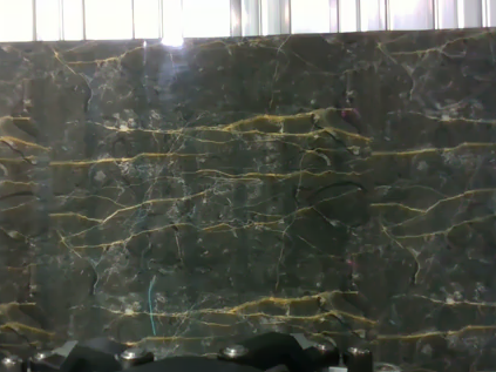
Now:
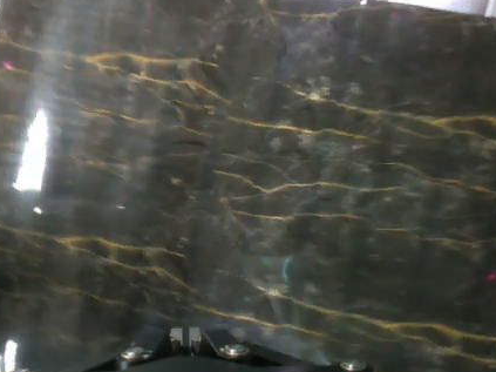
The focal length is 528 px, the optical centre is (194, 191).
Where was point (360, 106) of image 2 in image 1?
[163, 128]
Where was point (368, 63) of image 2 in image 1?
[160, 92]
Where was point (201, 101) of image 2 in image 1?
[21, 153]
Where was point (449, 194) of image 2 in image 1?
[251, 185]
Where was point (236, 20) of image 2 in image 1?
[37, 75]
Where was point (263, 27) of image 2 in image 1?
[63, 77]
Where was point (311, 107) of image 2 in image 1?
[123, 138]
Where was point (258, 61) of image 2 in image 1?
[65, 108]
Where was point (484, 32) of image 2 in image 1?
[244, 49]
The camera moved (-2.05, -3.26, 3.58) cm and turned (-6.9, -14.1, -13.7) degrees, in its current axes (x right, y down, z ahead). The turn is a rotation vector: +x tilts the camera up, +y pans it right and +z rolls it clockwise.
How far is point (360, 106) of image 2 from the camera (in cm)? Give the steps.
Match in image 1: (163, 128)
Lens distortion: small
Corrected for the turn = (163, 128) rotated by (6.9, 14.1, 13.7) degrees = (318, 71)
Disparity in x = 318 - 360 = -42 px
Pixels from centre = 318 - 194 = 124 px
Depth = (focal length * move right - pixels from centre * move ahead) / disparity = (528 * (-2.05) - 124 * 3.58) / (-42) = (-1082.4 - 443.92) / (-42) = -1526.32 / (-42) = 36.3 cm
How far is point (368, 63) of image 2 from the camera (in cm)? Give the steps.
Match in image 1: (160, 92)
Lens distortion: small
Corrected for the turn = (160, 92) rotated by (6.9, 14.1, 13.7) degrees = (325, 32)
Disparity in x = 325 - 368 = -43 px
Pixels from centre = 325 - 194 = 131 px
Depth = (focal length * move right - pixels from centre * move ahead) / disparity = (528 * (-2.05) - 131 * 3.58) / (-43) = (-1082.4 - 468.98) / (-43) = -1551.38 / (-43) = 36.1 cm
